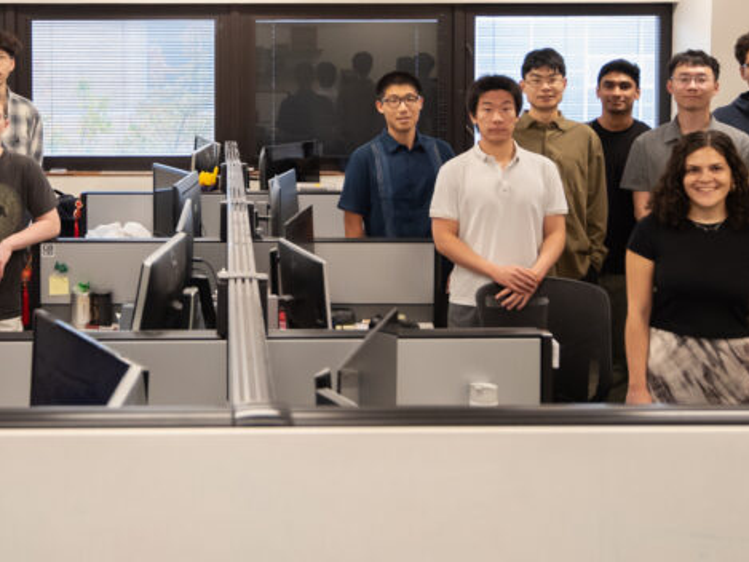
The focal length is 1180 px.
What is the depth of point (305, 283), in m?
2.465
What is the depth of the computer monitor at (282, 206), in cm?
425.0
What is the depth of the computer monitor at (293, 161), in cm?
635.5
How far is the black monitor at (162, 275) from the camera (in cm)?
241.2
